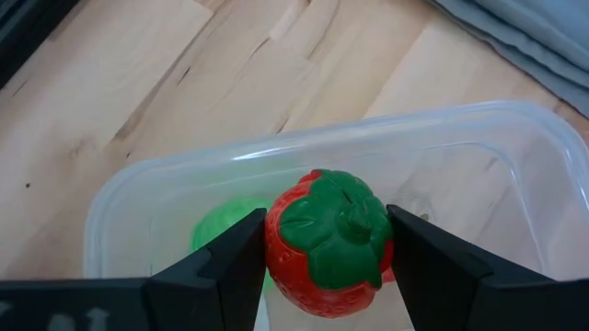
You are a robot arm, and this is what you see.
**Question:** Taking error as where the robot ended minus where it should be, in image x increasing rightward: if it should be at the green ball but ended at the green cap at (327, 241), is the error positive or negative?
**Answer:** Positive

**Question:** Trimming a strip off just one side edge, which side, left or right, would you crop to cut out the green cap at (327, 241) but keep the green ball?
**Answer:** Right

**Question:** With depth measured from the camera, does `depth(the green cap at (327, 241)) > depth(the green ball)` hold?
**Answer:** No

